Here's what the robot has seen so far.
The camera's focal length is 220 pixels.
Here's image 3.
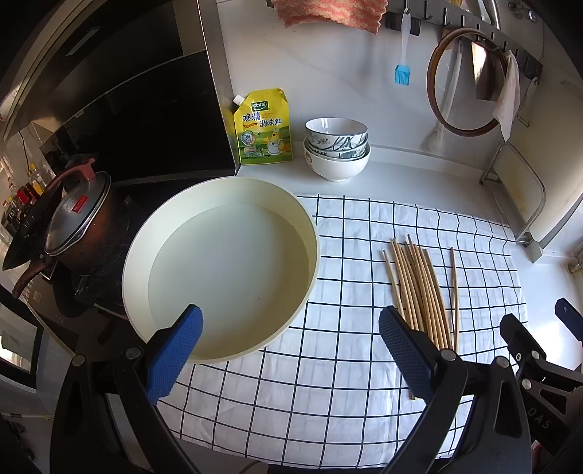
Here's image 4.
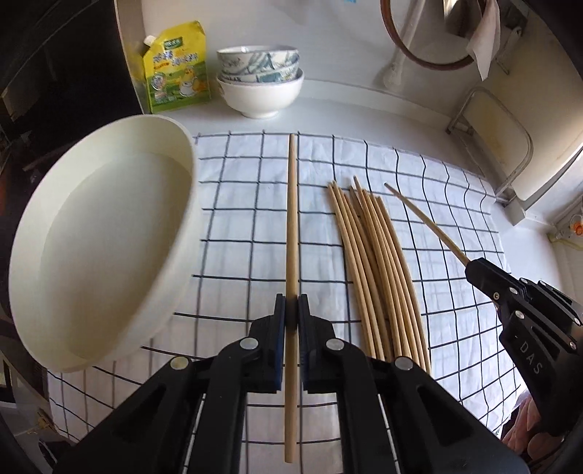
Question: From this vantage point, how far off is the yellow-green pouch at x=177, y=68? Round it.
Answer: 27 centimetres

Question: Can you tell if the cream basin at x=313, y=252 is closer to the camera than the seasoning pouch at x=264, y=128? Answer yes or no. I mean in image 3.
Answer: Yes

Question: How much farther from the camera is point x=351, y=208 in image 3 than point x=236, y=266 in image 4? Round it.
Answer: 18 centimetres

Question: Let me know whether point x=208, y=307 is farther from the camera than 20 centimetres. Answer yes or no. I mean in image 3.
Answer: Yes

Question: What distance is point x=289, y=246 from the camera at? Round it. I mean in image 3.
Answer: 34 centimetres

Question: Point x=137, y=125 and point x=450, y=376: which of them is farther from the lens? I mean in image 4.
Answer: Point x=137, y=125

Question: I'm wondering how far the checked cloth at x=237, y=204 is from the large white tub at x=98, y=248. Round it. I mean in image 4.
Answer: 17 centimetres

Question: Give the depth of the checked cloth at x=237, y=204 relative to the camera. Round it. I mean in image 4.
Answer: 24 centimetres

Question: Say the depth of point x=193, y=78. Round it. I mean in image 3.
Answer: 30 centimetres

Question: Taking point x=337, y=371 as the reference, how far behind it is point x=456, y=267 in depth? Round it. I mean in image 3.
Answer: 7 centimetres

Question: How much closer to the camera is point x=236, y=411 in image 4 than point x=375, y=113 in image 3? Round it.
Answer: 36 centimetres

